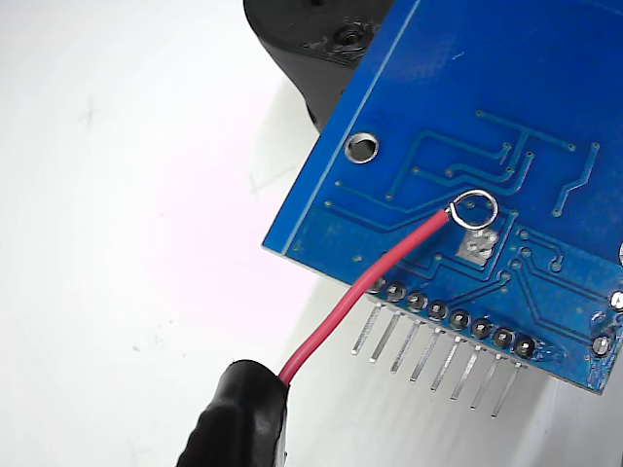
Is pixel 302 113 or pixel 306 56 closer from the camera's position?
pixel 306 56

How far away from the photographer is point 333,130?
16.1 cm

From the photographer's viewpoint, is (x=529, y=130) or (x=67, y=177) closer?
(x=529, y=130)

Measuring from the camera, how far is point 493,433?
0.649 ft

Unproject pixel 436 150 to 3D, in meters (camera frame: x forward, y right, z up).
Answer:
(0.152, 0.025, 0.020)

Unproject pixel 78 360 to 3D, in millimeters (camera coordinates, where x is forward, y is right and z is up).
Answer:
(250, -102, -50)

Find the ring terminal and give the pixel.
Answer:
[473, 209]

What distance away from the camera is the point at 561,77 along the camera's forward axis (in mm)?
149

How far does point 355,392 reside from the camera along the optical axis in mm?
215

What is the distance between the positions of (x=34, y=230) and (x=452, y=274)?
21.3 cm

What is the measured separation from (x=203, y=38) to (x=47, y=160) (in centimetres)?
9.4

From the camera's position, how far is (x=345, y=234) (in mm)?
152

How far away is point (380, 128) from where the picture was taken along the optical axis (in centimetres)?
15.8

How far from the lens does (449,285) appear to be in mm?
141

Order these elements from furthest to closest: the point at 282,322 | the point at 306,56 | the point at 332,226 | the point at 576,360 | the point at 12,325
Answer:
1. the point at 12,325
2. the point at 282,322
3. the point at 306,56
4. the point at 332,226
5. the point at 576,360

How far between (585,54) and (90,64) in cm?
24.5

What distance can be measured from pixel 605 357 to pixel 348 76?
0.099 meters

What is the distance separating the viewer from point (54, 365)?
25.3 centimetres
